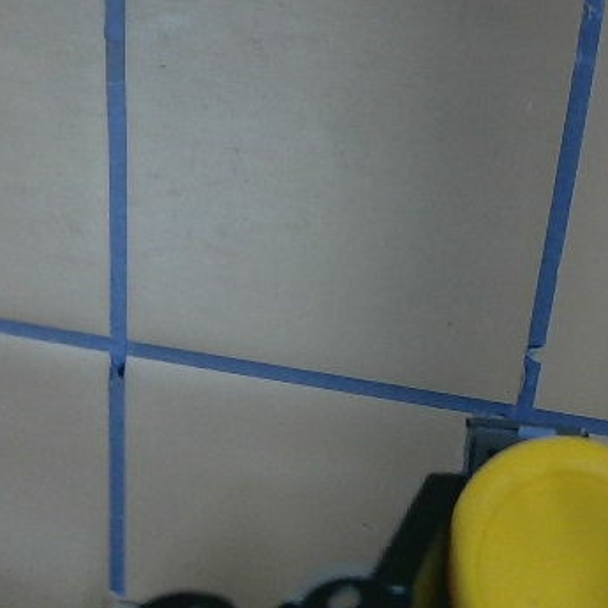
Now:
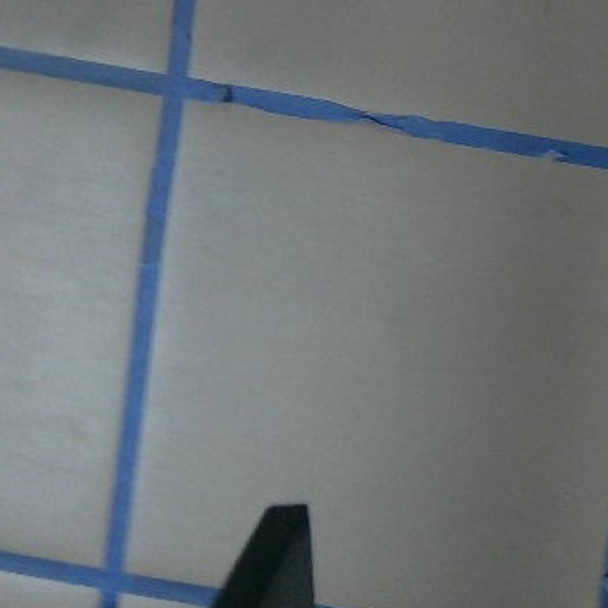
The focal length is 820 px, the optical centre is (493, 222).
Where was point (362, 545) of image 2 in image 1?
[324, 322]
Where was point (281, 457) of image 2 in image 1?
[248, 249]
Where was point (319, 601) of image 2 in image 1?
[286, 364]
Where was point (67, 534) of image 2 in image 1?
[81, 314]
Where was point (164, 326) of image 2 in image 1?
[135, 137]
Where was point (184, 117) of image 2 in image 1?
out of view
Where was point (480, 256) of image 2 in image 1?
[408, 66]
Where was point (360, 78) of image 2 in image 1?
out of view
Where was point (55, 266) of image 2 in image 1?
[34, 86]
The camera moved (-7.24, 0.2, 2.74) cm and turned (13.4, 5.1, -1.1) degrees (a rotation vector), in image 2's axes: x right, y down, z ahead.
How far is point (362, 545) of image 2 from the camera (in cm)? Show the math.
Same point in image 1: (324, 322)
Lens distortion: small
Without the rotation = (324, 322) rotated by (-13.4, -5.1, 1.1) degrees = (229, 527)
Parallax in x = 229 - 362 = -133 px
Pixels from centre = 229 - 493 = -264 px
Depth = (focal length × move right - pixels from centre × move ahead) / parallax = (820 × (-7.24) - (-264) × 2.74) / (-133) = (-5936.8 - (-723.36)) / (-133) = -5213.44 / (-133) = 39.2 cm
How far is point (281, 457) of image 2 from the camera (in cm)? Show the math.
Same point in image 1: (248, 249)
Lens distortion: small
Without the rotation = (248, 249) rotated by (-13.4, -5.1, 1.1) degrees = (153, 444)
Parallax in x = 153 - 281 = -128 px
Pixels from centre = 153 - 493 = -340 px
Depth = (focal length × move right - pixels from centre × move ahead) / parallax = (820 × (-7.24) - (-340) × 2.74) / (-128) = (-5936.8 - (-931.6)) / (-128) = -5005.2 / (-128) = 39.1 cm
